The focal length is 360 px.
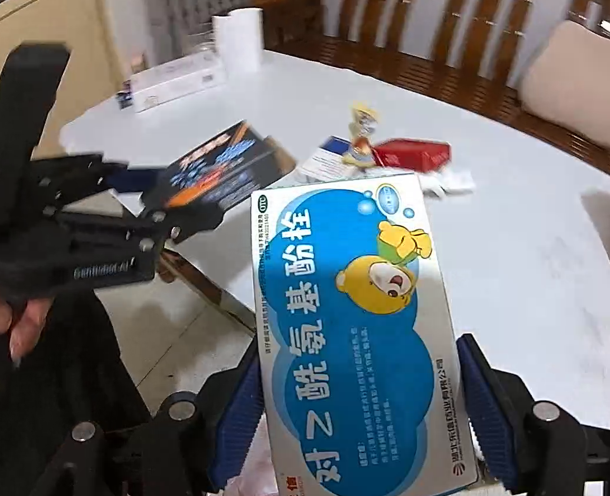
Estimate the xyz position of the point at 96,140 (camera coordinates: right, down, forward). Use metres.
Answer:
(-0.392, -0.192, 0.566)

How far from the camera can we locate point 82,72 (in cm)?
119.9

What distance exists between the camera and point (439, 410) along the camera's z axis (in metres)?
0.091

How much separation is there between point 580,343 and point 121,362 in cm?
63.4

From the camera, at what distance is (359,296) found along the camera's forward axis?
0.106 m

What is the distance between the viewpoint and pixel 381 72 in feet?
3.921

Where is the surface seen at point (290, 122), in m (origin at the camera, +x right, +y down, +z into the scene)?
(-0.027, -0.192, 0.532)

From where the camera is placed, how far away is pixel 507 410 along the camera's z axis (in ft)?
0.227

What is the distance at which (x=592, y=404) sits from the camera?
22.3 centimetres

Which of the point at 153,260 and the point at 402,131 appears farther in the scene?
the point at 402,131

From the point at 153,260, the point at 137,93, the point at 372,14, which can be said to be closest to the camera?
the point at 153,260

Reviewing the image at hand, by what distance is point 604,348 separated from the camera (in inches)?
10.01

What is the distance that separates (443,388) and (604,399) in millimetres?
280

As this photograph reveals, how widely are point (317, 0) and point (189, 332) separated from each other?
4.833ft

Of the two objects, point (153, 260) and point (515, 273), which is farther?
point (515, 273)

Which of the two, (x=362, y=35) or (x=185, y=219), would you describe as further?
(x=362, y=35)

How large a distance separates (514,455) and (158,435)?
78 mm

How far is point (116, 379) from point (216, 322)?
435 millimetres

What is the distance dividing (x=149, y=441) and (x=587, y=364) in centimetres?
35.4

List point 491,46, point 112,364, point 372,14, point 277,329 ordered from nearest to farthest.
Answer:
point 277,329 → point 112,364 → point 491,46 → point 372,14

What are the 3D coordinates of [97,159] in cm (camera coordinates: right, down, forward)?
(-15.2, -6.2, 22.5)

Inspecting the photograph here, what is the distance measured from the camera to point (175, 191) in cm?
21.4

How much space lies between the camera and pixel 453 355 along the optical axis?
0.097 m
